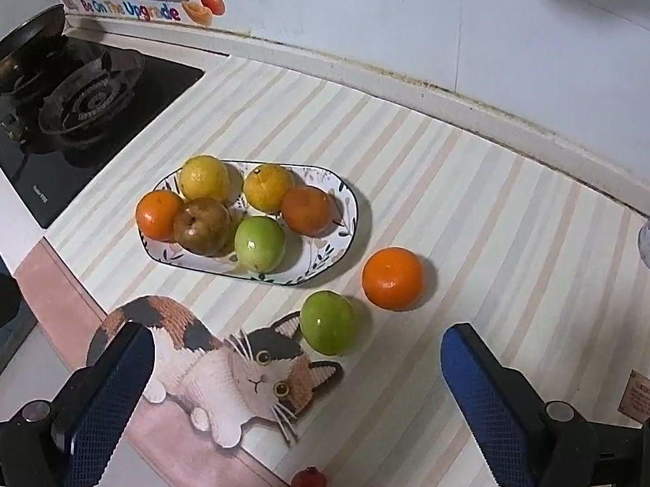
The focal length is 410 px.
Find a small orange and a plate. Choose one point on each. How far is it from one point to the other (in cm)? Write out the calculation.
Small orange: at (390, 276), depth ≈ 37.5 cm
Plate: at (311, 256), depth ≈ 44.7 cm
Gap across the image ≈ 7.5 cm
Depth gap = 44.7 − 37.5 = 7.2 cm
Distance = √(gap across the image² + depth gap²) = √(7.5² + 7.2²) = 10.4 cm
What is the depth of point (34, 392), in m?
1.235
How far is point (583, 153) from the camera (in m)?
0.407
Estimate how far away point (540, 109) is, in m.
0.417
